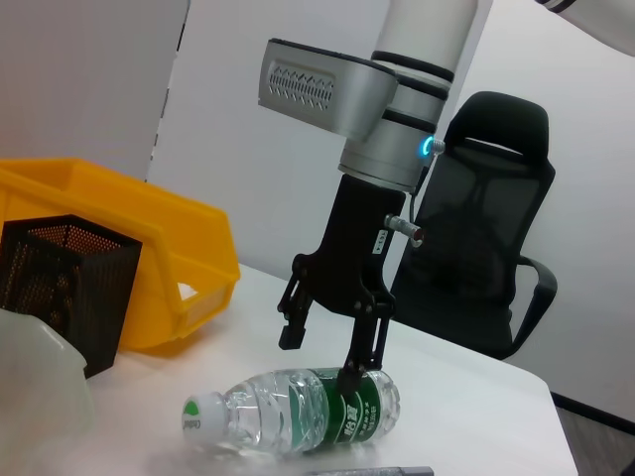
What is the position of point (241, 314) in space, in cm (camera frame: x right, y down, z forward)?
(-7.9, 8.5, 69.0)

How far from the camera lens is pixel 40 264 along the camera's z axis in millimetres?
423

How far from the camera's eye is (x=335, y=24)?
0.824 m

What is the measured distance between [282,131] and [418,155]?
502mm

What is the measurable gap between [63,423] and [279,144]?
591mm

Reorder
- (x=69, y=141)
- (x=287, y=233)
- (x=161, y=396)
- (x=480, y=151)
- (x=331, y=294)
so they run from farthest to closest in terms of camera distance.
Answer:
(x=480, y=151), (x=287, y=233), (x=69, y=141), (x=161, y=396), (x=331, y=294)

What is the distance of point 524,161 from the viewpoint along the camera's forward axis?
224.7 cm

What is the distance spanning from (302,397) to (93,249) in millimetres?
207

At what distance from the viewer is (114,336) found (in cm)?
48.2

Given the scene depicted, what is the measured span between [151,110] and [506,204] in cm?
169.8

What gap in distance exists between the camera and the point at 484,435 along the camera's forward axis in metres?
0.582

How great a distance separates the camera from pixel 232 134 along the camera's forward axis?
87.4cm

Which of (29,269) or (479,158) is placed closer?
(29,269)

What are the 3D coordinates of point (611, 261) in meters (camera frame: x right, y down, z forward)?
(1.171, 0.082, 2.376)

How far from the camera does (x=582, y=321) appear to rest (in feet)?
8.059

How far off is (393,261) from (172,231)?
1.207ft

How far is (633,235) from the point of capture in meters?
2.342

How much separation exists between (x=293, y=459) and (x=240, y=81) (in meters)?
0.571

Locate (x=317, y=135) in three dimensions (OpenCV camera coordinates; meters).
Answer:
(0.010, -0.149, 0.857)

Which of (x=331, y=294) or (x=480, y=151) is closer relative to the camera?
(x=331, y=294)

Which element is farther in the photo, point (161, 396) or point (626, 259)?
point (626, 259)

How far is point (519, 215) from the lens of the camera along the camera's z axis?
7.368ft

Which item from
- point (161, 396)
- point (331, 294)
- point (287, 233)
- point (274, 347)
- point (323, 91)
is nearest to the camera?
point (323, 91)
